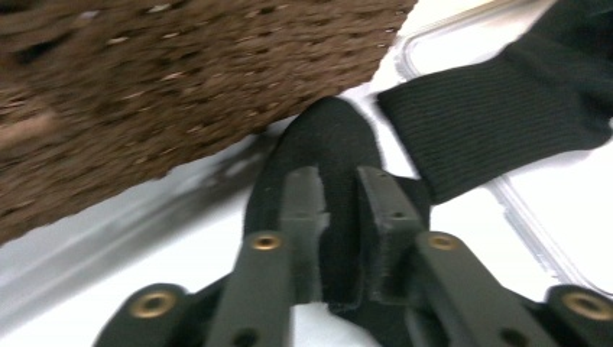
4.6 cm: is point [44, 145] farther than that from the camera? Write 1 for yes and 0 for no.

1

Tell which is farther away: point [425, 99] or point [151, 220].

point [425, 99]

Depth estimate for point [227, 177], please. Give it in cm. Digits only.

15.4

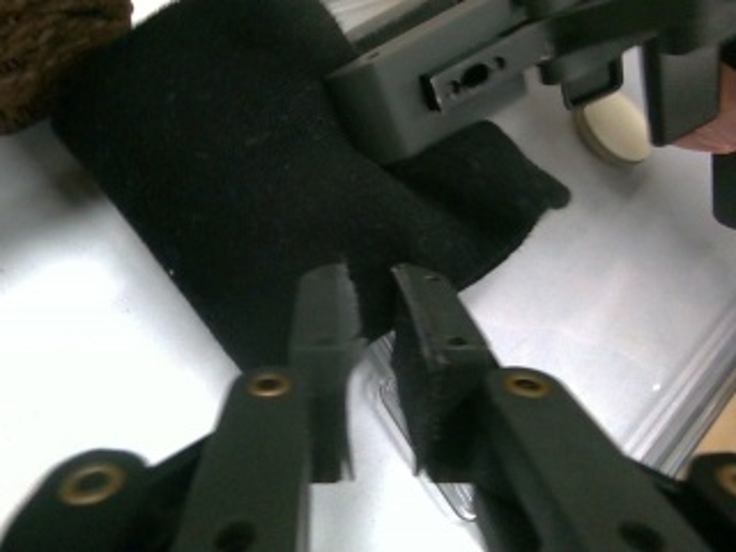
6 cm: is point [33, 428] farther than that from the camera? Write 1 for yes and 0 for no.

1

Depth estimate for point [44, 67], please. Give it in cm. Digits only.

10.4

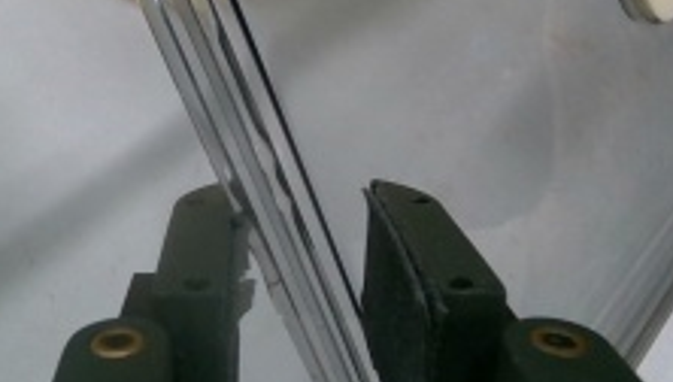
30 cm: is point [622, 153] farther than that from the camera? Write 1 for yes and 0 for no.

0

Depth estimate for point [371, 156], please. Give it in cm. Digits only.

20.1

